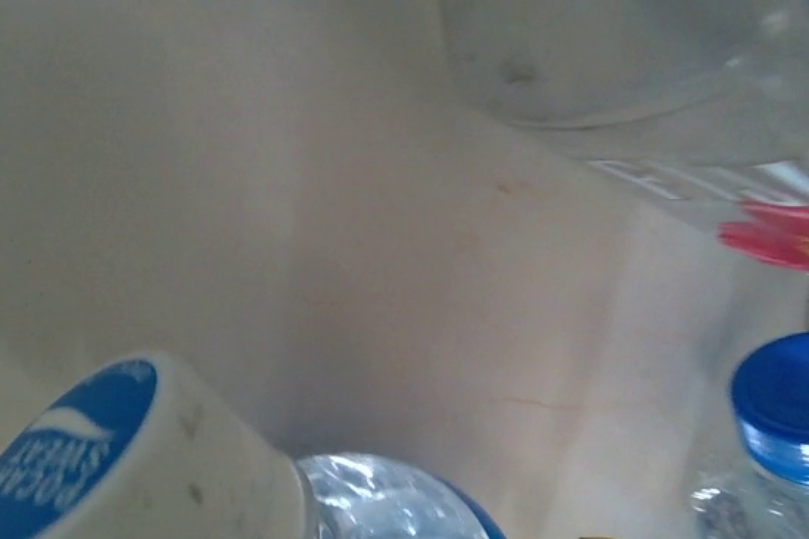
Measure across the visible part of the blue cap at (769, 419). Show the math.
Real span ≈ 2.9 cm
Edges: (769, 343), (769, 470)
Span in pixels = 470 - 343 = 127 px
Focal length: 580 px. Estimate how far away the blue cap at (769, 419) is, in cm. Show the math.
Depth = focal length × real span / span in pixels = 580 × 2.9 / 127 = 13.2 cm
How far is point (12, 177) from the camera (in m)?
0.074
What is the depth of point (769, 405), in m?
0.125
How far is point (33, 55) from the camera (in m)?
0.070
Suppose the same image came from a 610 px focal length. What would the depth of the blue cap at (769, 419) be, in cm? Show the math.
Depth = focal length × real span / span in pixels = 610 × 2.9 / 127 = 13.9 cm
